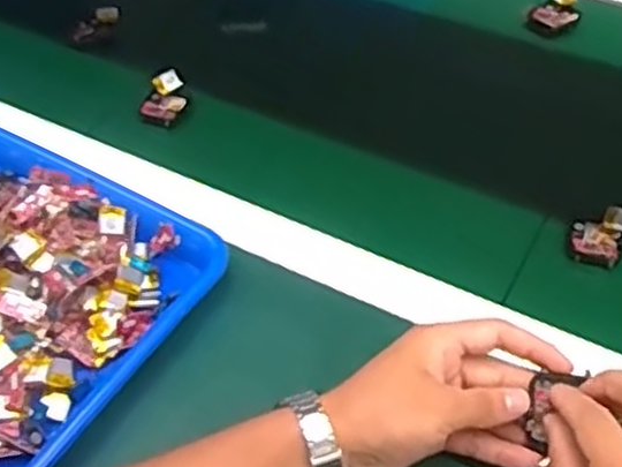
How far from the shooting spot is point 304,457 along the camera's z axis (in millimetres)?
431

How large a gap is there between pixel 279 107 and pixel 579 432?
1.281 metres

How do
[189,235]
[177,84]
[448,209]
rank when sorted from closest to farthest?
[189,235] < [448,209] < [177,84]

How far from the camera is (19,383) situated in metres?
0.496

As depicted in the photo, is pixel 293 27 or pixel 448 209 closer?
pixel 448 209

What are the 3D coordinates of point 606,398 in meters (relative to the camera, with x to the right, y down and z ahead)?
(0.147, 0.083, 0.423)

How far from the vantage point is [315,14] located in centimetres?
151.5

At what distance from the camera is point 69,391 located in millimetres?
504

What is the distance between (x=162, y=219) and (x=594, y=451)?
321 millimetres

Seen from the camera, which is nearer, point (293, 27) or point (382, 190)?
point (382, 190)

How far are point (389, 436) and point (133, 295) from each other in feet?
0.678

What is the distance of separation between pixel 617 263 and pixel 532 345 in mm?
166

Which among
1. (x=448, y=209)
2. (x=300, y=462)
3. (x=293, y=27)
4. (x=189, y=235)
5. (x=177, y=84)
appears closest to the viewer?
(x=300, y=462)

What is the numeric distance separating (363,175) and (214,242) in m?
0.163

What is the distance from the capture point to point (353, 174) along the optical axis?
2.207 feet

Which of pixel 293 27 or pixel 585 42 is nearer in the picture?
pixel 585 42

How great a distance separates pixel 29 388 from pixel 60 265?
0.089 m

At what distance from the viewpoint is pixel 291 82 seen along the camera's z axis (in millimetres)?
1598

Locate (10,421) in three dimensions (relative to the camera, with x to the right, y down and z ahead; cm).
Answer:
(-18.2, 11.4, 49.1)

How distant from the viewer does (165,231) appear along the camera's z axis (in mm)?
577

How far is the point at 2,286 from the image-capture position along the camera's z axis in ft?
1.739

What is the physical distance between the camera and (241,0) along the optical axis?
57.66 inches

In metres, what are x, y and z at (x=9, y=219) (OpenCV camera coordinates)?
(-0.214, -0.010, 0.578)
